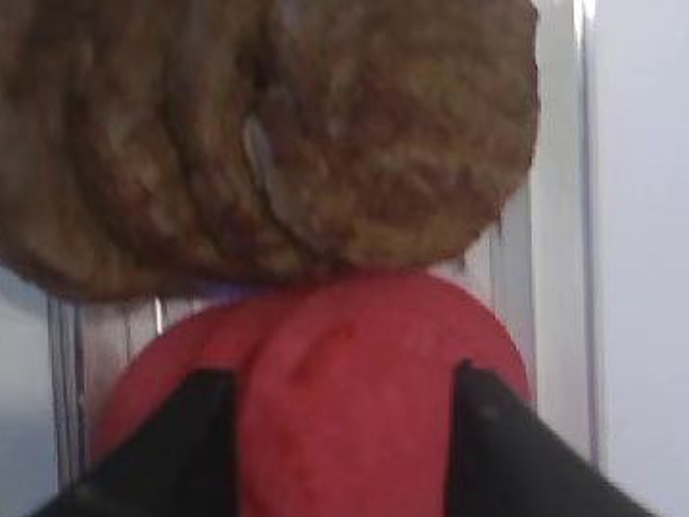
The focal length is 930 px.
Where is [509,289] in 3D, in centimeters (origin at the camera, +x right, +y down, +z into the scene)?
(4.8, 0.9, 27.0)

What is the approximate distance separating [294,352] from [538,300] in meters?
0.08

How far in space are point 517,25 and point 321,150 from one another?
0.07 metres

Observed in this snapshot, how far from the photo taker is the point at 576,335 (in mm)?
274

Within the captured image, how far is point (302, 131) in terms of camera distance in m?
0.20

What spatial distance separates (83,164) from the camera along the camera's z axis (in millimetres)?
205

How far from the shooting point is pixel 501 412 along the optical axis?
0.10m

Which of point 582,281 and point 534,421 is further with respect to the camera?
point 582,281

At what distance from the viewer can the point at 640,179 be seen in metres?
0.27

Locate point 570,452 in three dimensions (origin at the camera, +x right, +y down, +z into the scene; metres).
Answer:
(0.023, 0.020, 0.095)

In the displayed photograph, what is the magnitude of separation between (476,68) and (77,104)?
9.9cm

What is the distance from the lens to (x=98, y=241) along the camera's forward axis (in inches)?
8.41

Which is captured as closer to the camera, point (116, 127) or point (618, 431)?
point (116, 127)

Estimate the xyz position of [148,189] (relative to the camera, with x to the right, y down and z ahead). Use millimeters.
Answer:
(-44, -15, 208)

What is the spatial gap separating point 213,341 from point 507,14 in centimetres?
11.4

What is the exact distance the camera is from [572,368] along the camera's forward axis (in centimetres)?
27.4

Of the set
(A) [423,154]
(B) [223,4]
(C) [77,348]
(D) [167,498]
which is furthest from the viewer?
(C) [77,348]

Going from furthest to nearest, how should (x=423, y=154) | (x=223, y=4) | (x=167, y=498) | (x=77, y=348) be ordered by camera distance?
(x=77, y=348) → (x=423, y=154) → (x=223, y=4) → (x=167, y=498)

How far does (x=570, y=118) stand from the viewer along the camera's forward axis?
0.852 ft

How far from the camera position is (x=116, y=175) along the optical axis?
20.5 cm

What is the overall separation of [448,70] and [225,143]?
62 millimetres

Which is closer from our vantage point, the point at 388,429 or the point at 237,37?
the point at 237,37

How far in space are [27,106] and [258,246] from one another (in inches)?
2.31
